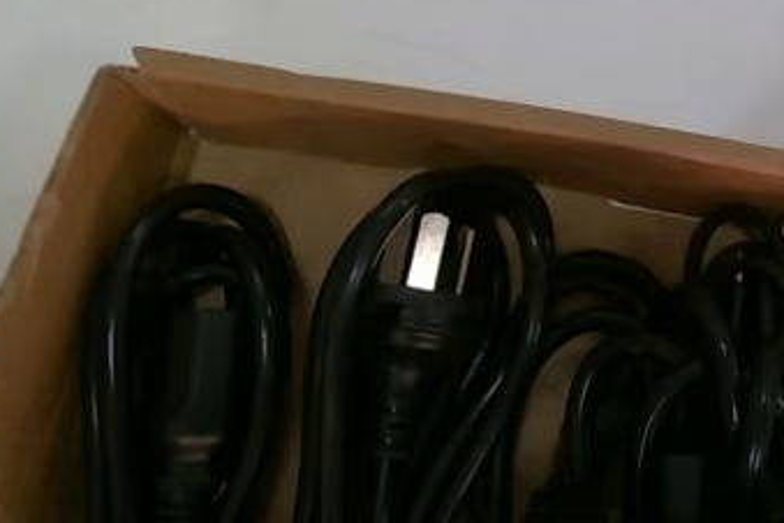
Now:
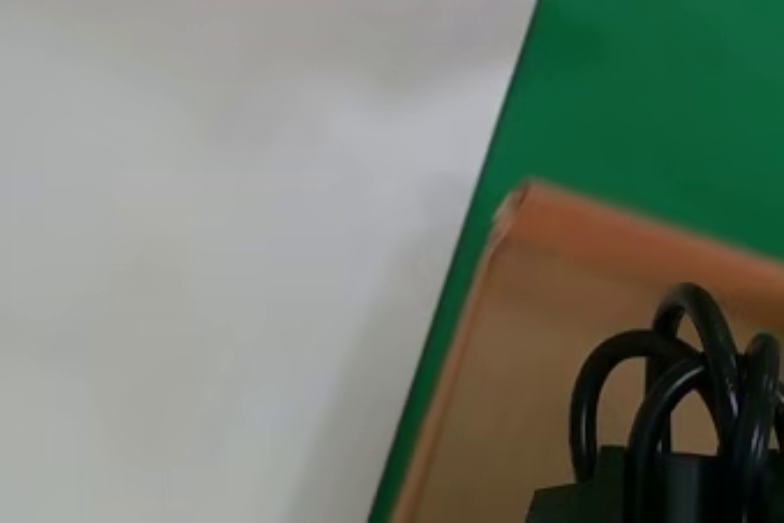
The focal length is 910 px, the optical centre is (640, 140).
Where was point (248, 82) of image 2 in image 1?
out of view
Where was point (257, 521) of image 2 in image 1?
out of view
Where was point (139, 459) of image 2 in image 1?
out of view
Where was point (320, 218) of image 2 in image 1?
out of view
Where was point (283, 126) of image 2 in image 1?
out of view
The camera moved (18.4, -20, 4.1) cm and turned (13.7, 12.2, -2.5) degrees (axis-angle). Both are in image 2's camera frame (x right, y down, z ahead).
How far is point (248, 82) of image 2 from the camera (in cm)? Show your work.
In image 1: out of view, so can't triangulate
Depth by eye ≈ 40.6 cm
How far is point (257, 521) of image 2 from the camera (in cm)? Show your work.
In image 1: out of view, so can't triangulate
Depth by eye ≈ 32.9 cm
